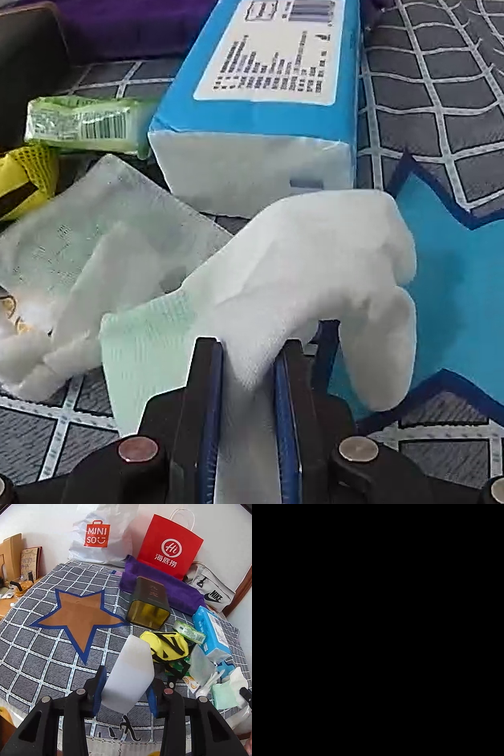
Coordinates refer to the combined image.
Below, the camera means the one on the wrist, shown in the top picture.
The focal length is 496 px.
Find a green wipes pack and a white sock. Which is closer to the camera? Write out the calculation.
Green wipes pack: pixel (84, 118), depth ≈ 25.3 cm
White sock: pixel (317, 276), depth ≈ 13.3 cm
Depths: 13.3 < 25.3
Answer: white sock
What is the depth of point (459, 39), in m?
0.340
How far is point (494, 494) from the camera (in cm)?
6.0
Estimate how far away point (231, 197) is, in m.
0.236
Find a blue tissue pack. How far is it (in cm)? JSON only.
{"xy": [270, 83], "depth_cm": 22.1}
